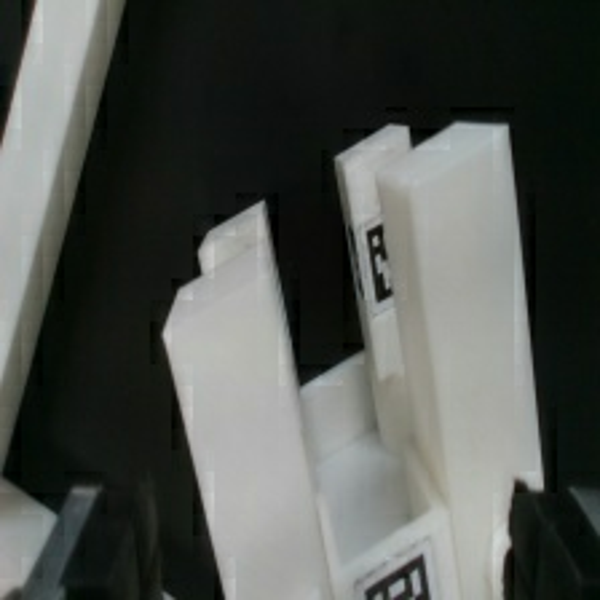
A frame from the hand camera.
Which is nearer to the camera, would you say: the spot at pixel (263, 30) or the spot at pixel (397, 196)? The spot at pixel (397, 196) is nearer.
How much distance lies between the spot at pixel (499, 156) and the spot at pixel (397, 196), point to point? Close to 2.9 centimeters.
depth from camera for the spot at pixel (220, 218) About 21.3 centimeters from the camera.
